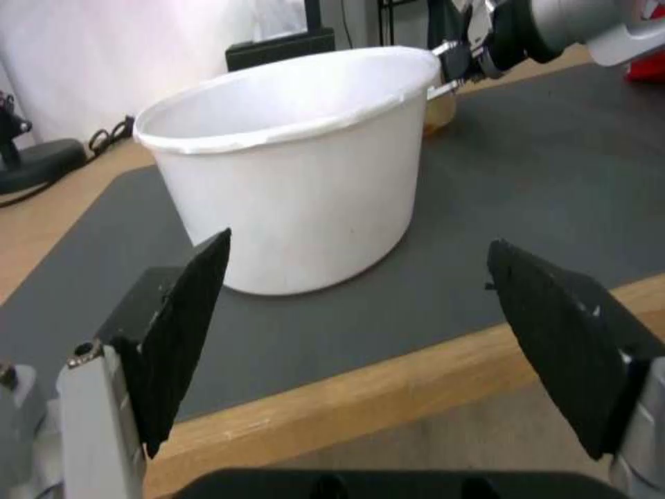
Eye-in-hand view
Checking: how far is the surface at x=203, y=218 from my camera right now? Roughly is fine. Close to 0.21 m.
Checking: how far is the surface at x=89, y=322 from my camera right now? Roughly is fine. Close to 0.23 m.
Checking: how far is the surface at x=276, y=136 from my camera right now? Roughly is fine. Close to 0.16 m.
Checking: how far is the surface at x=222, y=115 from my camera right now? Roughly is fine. Close to 0.33 m.
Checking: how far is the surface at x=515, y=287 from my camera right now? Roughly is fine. Close to 0.11 m.
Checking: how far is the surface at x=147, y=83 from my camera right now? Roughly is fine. Close to 0.70 m.
